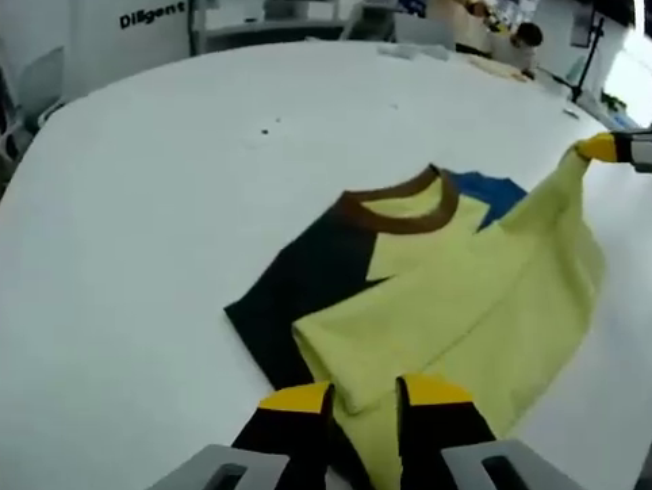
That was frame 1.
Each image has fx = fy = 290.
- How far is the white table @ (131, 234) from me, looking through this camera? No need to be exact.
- The camera is 0.22 m from the white table @ (131, 234).
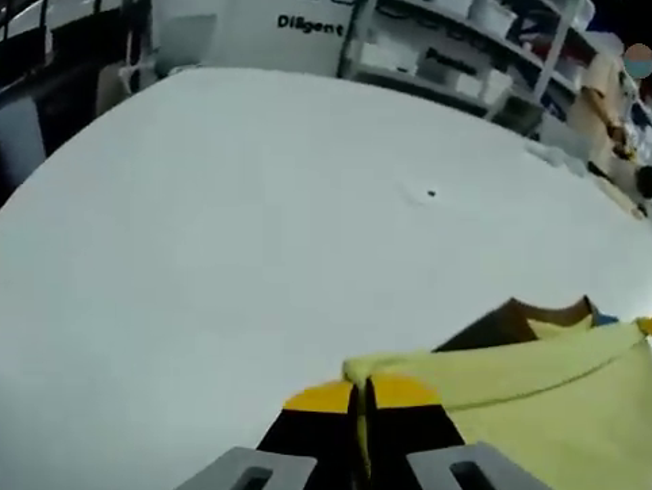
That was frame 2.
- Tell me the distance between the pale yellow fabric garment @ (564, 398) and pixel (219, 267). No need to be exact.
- Somewhere around 0.23 m.
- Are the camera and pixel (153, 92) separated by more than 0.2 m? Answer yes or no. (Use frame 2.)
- yes
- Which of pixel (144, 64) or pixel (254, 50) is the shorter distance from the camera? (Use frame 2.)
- The nearer one is pixel (144, 64).
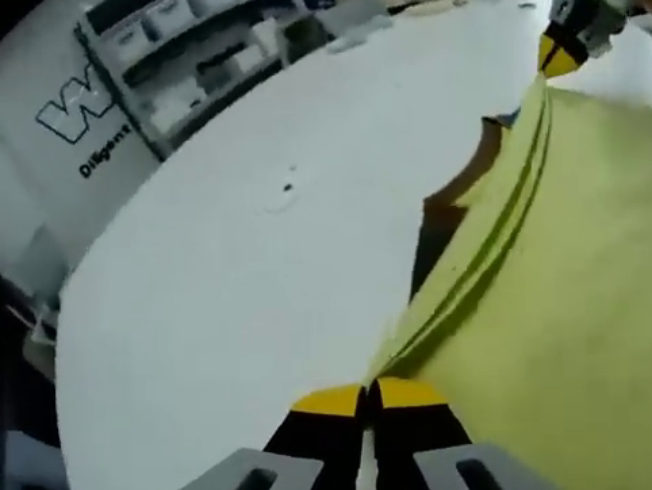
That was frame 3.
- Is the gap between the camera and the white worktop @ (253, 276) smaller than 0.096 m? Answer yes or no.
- no
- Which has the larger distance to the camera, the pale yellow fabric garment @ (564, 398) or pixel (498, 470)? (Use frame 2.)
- The pale yellow fabric garment @ (564, 398) lies farther out.
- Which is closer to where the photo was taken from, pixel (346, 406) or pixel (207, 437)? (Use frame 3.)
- Pixel (346, 406) sits closer.
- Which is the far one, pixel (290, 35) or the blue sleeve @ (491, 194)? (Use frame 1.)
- Pixel (290, 35) sits farther back.
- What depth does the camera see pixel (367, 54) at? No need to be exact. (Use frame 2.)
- Maybe 1.50 m.
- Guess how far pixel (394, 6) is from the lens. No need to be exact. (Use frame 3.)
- The depth is 1.11 m.
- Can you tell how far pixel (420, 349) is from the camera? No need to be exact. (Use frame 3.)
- It's roughly 0.12 m from the lens.
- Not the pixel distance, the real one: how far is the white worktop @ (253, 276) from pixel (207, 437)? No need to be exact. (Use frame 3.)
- My estimate is 0.13 m.
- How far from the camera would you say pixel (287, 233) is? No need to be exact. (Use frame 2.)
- 0.20 m.
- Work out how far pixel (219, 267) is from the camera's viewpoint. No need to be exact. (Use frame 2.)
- 0.17 m.
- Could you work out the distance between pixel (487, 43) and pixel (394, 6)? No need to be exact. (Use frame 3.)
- Straight line: 1.15 m.
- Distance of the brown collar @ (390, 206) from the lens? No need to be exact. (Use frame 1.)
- The brown collar @ (390, 206) sits about 0.25 m away.
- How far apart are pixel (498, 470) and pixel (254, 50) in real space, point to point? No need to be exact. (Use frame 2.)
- Approximately 2.50 m.
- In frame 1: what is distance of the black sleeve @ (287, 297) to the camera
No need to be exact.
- Around 0.19 m.
